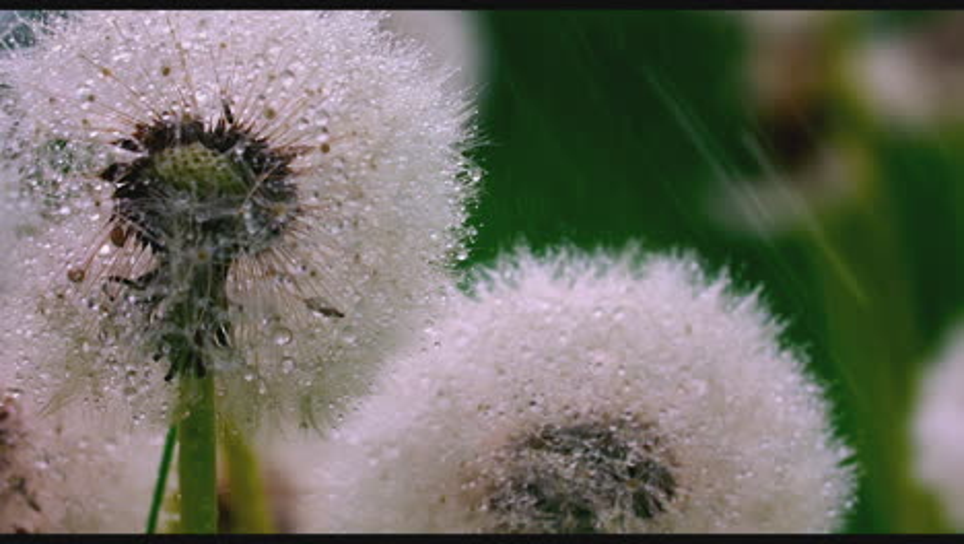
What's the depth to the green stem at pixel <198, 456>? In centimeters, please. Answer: 15.1 centimeters
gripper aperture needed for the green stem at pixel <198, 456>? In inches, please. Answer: 0.1 inches
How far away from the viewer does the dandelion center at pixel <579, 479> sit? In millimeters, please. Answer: 167 millimeters
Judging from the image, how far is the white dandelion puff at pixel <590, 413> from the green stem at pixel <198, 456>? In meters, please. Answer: 0.036 meters
